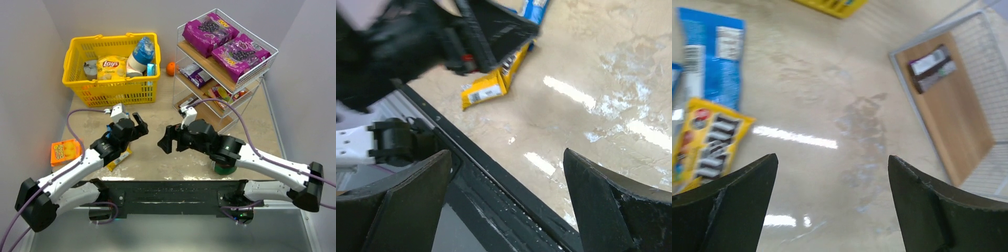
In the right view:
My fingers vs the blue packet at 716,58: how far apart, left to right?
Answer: Left: 5.2 inches
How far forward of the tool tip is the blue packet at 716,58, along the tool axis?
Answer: 5.1 inches
